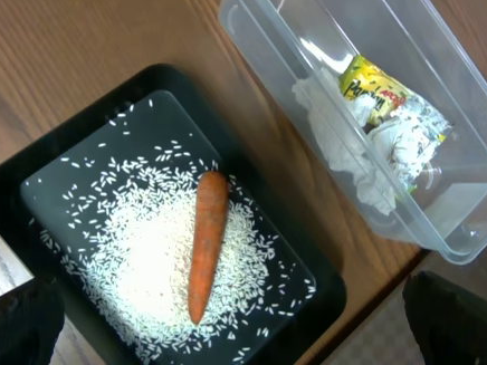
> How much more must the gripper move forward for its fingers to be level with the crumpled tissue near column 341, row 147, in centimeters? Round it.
Roughly 22 centimeters ahead of the tips.
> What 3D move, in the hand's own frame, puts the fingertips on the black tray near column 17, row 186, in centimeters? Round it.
Measured from the fingertips in the tool frame, the black tray near column 17, row 186 lies 18 centimeters left, 8 centimeters down and 19 centimeters forward.
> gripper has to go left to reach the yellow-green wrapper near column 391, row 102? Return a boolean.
false
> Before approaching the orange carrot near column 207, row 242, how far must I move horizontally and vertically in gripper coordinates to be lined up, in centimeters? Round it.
To line the gripper up with the orange carrot near column 207, row 242 in its own frame, it should move 2 centimeters left and 12 centimeters down.
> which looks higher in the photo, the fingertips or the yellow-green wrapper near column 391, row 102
In the photo, the yellow-green wrapper near column 391, row 102 appears higher than the fingertips.
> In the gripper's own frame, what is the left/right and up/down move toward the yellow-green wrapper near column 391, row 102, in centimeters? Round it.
The gripper should go 16 centimeters right and 3 centimeters down.
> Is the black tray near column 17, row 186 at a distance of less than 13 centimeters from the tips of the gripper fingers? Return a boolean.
false
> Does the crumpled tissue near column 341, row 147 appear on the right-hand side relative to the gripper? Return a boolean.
true
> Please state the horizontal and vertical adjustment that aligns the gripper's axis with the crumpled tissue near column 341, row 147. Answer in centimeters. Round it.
The in-plane displacement from the gripper axis to the crumpled tissue near column 341, row 147 amounts to 9 centimeters right and 5 centimeters down.
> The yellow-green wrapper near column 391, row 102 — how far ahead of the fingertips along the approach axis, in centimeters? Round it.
Estimated 27 centimeters.
